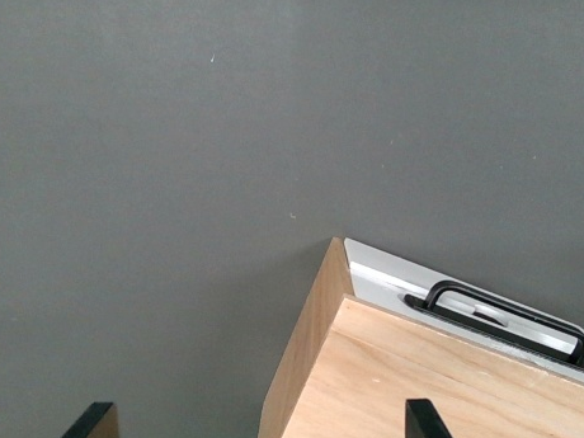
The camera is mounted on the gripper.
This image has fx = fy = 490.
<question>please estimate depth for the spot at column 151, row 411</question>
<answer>673 millimeters.</answer>
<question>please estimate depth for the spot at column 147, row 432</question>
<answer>680 millimeters.</answer>
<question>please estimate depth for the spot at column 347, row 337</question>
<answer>413 millimeters.</answer>
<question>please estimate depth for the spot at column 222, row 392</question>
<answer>663 millimeters.</answer>
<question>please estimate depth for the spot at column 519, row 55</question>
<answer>560 millimeters.</answer>
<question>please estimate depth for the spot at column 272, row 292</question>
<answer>631 millimeters.</answer>
